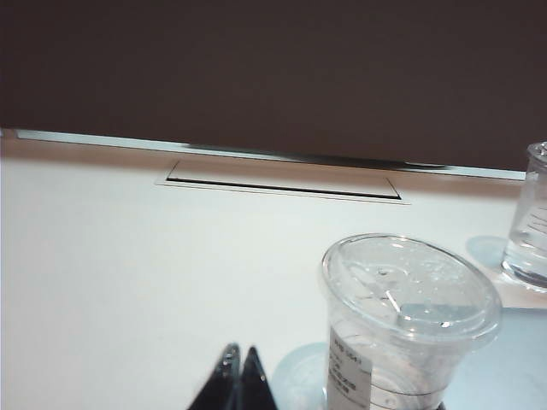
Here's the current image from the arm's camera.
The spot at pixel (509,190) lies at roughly 0.718 m from the camera.
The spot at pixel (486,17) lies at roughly 0.613 m from the camera.
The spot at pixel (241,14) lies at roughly 0.611 m from the camera.
